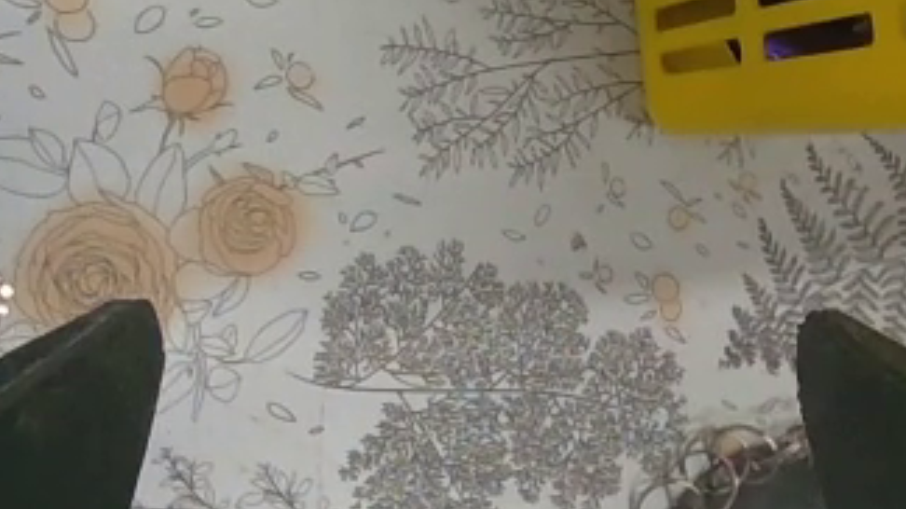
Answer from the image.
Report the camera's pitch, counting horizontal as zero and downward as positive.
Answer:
roughly 62°
